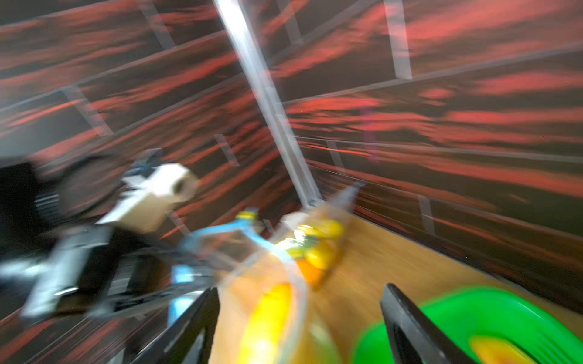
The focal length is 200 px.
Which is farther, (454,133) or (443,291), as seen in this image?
(443,291)

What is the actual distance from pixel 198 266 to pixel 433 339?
0.619ft

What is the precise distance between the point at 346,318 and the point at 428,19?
1.633ft

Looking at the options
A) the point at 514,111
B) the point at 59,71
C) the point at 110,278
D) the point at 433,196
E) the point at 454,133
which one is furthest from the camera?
the point at 59,71

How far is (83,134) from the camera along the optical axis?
473mm

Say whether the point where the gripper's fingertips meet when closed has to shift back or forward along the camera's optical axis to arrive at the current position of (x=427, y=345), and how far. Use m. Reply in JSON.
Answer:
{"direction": "back", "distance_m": 0.031}

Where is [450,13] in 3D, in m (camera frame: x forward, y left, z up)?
(0.237, -0.181, 0.182)

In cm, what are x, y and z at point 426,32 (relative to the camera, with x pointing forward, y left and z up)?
(26.5, -17.0, 18.0)

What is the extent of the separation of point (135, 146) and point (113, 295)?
0.486 m

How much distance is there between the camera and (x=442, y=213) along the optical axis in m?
0.405

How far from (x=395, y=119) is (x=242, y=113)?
18.54 inches

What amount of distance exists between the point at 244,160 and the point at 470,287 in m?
0.645

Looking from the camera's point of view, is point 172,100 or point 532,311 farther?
point 172,100

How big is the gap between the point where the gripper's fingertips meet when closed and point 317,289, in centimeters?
46.5

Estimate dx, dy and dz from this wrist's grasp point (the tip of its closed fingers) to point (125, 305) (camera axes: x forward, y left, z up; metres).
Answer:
(0.070, 0.139, -0.045)

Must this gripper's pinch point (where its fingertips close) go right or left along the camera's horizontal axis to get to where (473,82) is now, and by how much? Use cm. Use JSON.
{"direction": "right", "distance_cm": 22.3}

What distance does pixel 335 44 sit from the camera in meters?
0.380

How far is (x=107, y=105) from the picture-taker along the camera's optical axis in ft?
1.597

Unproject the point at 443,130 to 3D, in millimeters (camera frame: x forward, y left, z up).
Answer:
(316, -229, 72)

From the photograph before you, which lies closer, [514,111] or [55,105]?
[514,111]

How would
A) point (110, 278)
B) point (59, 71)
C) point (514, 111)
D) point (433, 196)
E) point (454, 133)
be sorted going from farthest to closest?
point (59, 71), point (433, 196), point (454, 133), point (514, 111), point (110, 278)

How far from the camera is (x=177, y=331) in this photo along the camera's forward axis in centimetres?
7.3

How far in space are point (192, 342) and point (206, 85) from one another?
0.639m

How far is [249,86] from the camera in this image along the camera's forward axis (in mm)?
660

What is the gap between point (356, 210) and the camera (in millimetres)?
659

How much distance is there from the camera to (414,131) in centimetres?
35.2

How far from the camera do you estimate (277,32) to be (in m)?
0.495
